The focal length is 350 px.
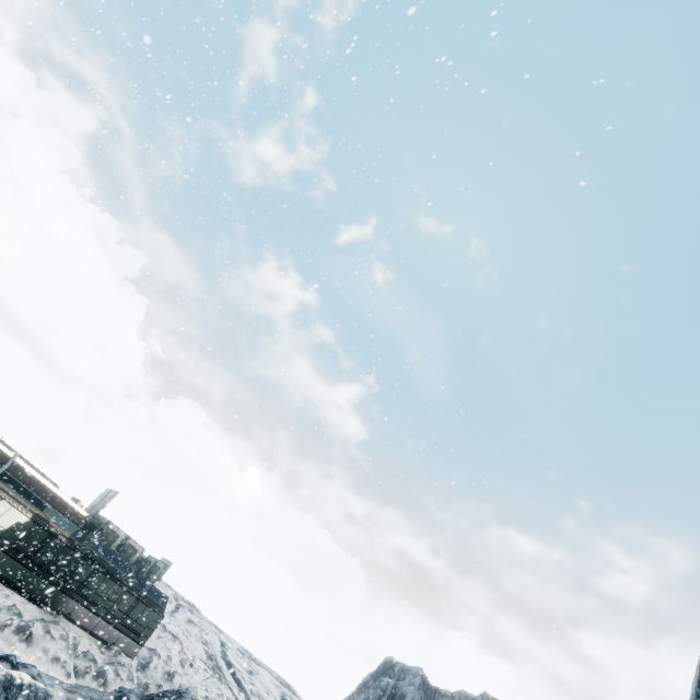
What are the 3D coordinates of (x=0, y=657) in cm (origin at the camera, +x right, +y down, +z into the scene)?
(-1340, 1181, 1342)

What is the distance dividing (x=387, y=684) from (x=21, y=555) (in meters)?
29.1

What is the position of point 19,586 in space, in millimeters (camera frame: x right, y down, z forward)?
(-18655, 13352, 19734)

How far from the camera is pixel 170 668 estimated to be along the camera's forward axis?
90.5 feet

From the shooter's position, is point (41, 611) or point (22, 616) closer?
point (22, 616)

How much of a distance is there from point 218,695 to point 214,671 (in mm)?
5906

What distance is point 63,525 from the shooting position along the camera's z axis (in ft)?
72.7

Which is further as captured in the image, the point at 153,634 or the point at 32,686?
the point at 153,634

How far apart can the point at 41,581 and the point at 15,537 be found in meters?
3.00

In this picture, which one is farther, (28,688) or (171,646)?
(171,646)

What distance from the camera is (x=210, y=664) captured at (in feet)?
118

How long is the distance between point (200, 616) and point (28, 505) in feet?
132

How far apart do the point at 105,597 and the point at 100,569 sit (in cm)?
183

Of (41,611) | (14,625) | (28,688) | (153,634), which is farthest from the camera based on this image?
(153,634)

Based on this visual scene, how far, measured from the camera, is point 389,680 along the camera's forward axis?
30.0 meters

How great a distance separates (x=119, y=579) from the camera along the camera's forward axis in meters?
22.6

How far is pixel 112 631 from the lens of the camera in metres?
22.3

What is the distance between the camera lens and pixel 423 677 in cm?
3038

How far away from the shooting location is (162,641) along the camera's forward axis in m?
30.5

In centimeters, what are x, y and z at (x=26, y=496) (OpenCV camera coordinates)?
(-2359, 1066, 2555)

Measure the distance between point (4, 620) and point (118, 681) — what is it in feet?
24.1

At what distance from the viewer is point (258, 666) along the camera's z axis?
52.2 metres

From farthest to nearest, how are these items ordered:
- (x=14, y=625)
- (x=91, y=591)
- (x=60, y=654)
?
(x=91, y=591), (x=60, y=654), (x=14, y=625)
